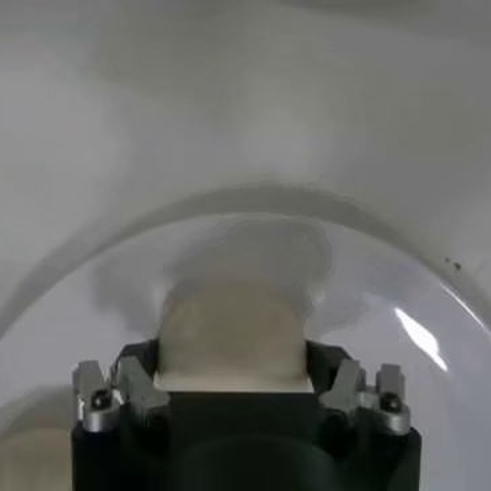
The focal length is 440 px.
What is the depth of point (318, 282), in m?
0.236
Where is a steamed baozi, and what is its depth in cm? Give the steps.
Location: (232, 327)
Endpoints: (159, 336), (304, 336)
Size in the image = 304 - 159 = 145 px
True size ~ 7.7 cm
Distance = focal length * true size / size in the image = 440 * 7.7 / 145 = 23.4 cm
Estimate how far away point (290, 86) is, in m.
0.260
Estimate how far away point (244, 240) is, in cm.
22.8
